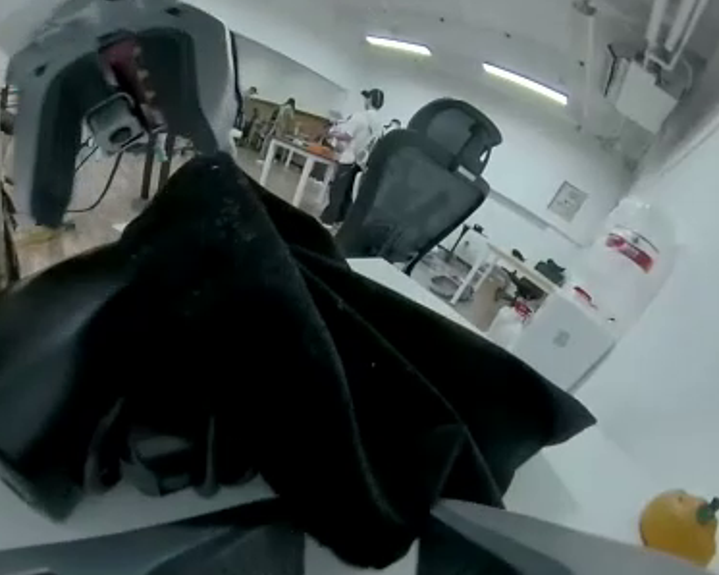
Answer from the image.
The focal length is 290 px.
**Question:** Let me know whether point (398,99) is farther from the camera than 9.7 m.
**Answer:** no

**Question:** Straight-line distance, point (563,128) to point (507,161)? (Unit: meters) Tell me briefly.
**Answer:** roughly 1.20 m

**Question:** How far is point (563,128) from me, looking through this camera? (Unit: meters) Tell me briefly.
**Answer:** Close to 4.31 m.

